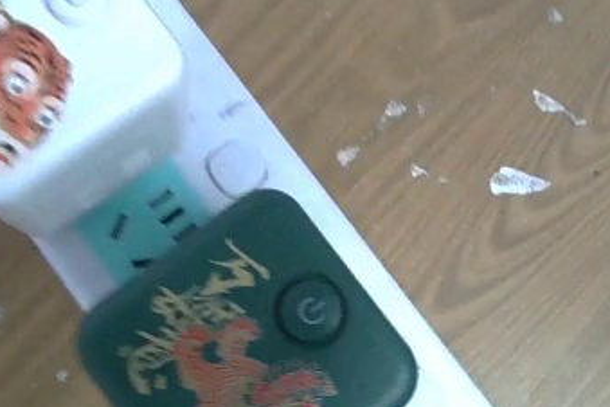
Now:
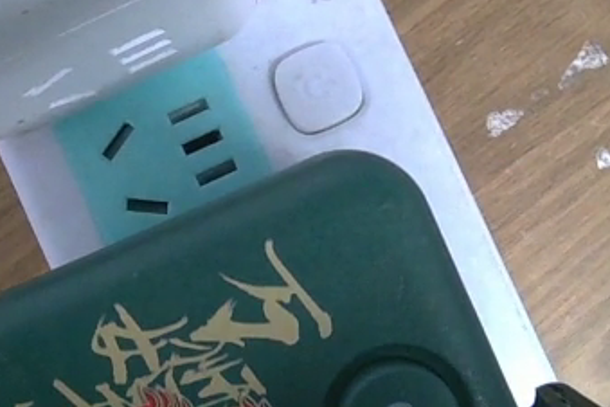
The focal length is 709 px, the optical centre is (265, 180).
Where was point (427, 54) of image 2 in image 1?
[293, 120]
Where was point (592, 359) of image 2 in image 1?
[433, 300]
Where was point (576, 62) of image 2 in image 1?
[387, 112]
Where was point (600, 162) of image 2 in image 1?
[413, 173]
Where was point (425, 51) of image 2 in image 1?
[291, 117]
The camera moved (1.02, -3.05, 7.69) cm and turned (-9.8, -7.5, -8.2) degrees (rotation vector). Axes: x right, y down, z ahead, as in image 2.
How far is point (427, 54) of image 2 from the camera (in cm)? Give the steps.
Match in image 1: (293, 120)
Lens distortion: small
Without the rotation = (293, 120) rotated by (9.8, 7.5, 8.2) degrees = (407, 5)
Shift in y = 5 - 54 = -49 px
Pixels from centre = 5 - 180 = -175 px
Depth = (focal length × move down - pixels from centre × move ahead) / shift = (709 × (-3.05) - (-175) × 7.69) / (-49) = (-2162.45 - (-1345.75)) / (-49) = -816.7 / (-49) = 16.7 cm
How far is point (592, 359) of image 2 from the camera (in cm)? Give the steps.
Match in image 1: (433, 300)
Lens distortion: small
Without the rotation = (433, 300) rotated by (9.8, 7.5, 8.2) degrees = (520, 210)
Shift in y = 210 - 359 = -149 px
Pixels from centre = 210 - 180 = 30 px
Depth = (focal length × move down - pixels from centre × move ahead) / shift = (709 × (-3.05) - 30 × 7.69) / (-149) = (-2162.45 - 230.7) / (-149) = -2393.15 / (-149) = 16.1 cm
